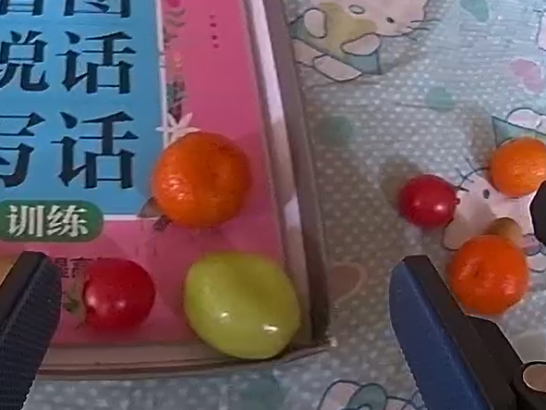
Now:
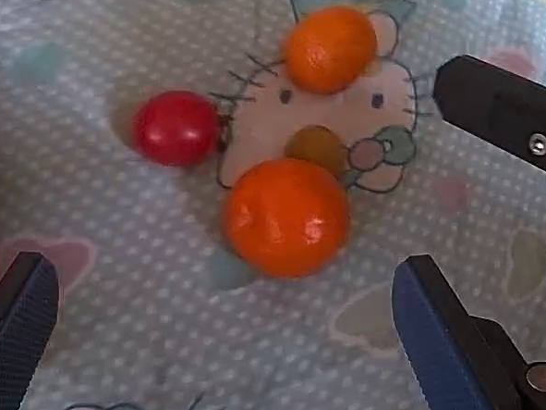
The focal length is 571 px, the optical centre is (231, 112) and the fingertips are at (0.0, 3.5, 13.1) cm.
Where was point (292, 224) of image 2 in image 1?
[498, 279]
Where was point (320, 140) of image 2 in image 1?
[510, 228]
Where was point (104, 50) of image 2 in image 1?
[380, 132]
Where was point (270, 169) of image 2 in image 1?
[486, 241]
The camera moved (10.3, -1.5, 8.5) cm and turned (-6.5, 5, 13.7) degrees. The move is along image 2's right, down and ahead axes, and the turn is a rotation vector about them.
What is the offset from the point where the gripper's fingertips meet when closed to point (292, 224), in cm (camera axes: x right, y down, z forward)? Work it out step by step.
Same point in image 1: (498, 279)
Lens distortion: too large to triangulate
Depth by eye ≈ 18.5 cm
Right of the camera = (x - centre x) · depth / focal length = (292 - 231) · 18.5 / 571 = 2.0 cm
Down from the camera = (y - centre y) · depth / focal length = (224 - 112) · 18.5 / 571 = 3.6 cm
Offset = (right, down, depth) - fingertips = (2.0, 3.6, 18.5) - (0.0, 3.5, 13.1) = (2.0, 0.1, 5.4) cm
Would closing now pinch that exact spot? no
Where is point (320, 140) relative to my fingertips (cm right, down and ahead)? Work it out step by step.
Same point in image 1: (510, 228)
Lens distortion: too large to triangulate
Depth by eye ≈ 21.9 cm
Right of the camera = (x - centre x) · depth / focal length = (320 - 231) · 21.9 / 571 = 3.4 cm
Down from the camera = (y - centre y) · depth / focal length = (140 - 112) · 21.9 / 571 = 1.1 cm
Offset = (right, down, depth) - fingertips = (3.4, 1.1, 21.9) - (0.0, 3.5, 13.1) = (3.4, -2.4, 8.8) cm
Would closing now pinch that exact spot? no
